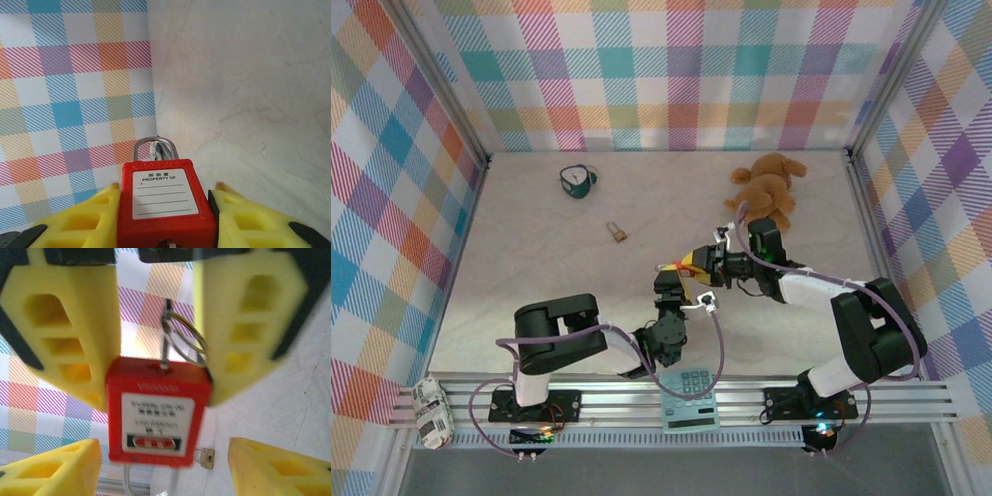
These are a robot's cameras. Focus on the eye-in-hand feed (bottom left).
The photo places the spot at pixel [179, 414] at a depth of 7.7 centimeters.
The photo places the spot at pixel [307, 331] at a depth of 19.0 centimeters.
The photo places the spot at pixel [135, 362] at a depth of 7.9 centimeters.
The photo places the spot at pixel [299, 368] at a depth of 19.1 centimeters.
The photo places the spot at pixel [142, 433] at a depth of 8.2 centimeters.
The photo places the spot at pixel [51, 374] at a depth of 6.7 centimeters.
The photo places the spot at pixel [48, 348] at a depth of 6.0 centimeters.
